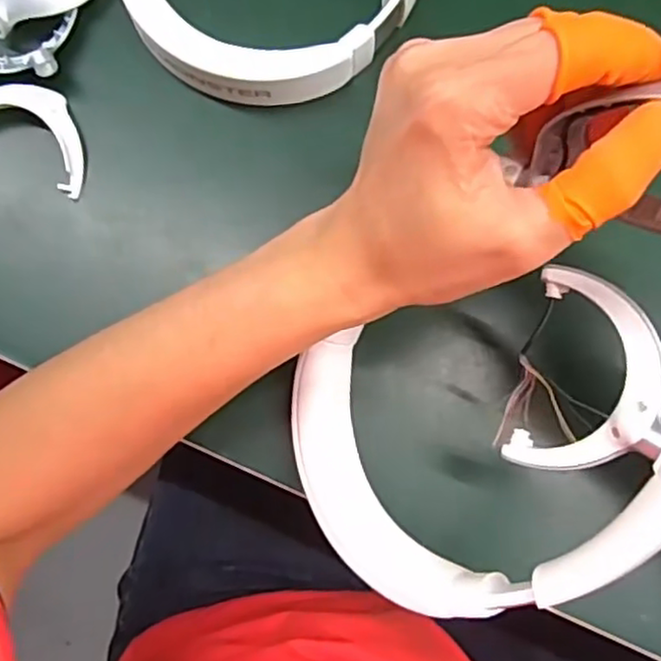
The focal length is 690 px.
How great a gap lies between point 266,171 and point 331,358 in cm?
14.7

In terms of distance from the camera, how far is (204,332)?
24.3 cm

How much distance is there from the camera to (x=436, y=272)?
0.692 ft

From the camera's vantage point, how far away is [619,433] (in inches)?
8.78

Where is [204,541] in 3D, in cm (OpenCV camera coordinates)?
(-9.3, 15.7, 51.4)

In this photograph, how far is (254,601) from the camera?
45.9cm

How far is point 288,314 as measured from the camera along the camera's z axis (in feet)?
0.781

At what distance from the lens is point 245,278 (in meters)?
0.241

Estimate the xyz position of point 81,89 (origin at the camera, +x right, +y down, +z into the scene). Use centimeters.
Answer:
(-12.7, -12.4, 35.1)

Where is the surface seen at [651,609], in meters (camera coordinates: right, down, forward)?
(0.144, 0.125, 0.308)

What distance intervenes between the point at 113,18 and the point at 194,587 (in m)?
0.381

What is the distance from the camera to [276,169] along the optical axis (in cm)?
39.7

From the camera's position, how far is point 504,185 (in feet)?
0.642

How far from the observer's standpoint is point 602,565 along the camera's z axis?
0.220 meters
